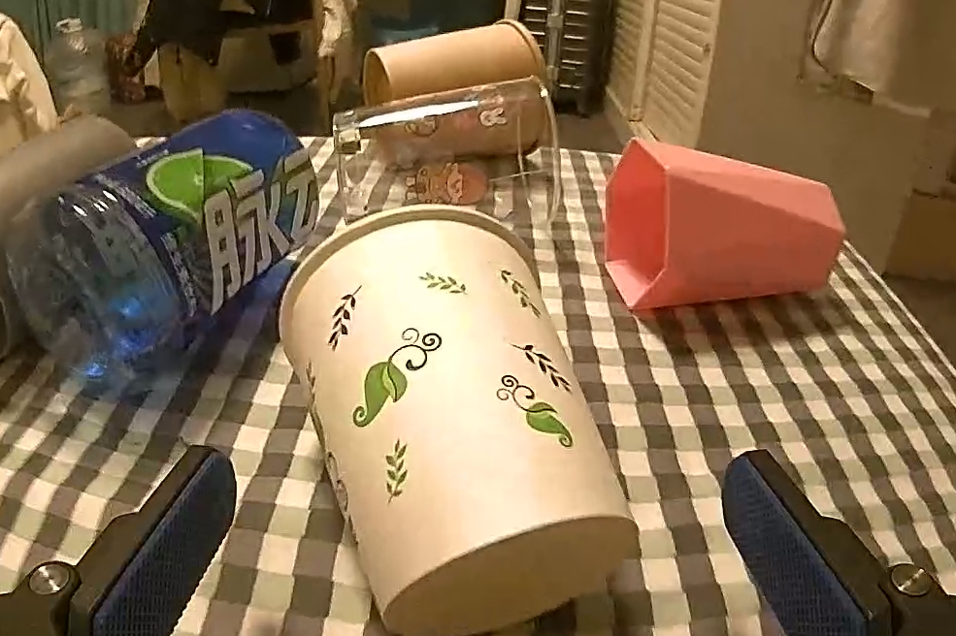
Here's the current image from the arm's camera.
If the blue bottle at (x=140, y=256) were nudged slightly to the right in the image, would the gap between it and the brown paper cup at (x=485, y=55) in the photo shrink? Yes
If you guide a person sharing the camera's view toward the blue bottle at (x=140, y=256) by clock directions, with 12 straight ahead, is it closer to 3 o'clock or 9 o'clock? 9 o'clock
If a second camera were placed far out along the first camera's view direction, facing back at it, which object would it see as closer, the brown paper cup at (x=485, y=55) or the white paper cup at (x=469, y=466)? The brown paper cup
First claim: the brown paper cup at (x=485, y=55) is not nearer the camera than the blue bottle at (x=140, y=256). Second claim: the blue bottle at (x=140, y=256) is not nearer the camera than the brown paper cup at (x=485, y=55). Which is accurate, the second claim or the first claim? The first claim
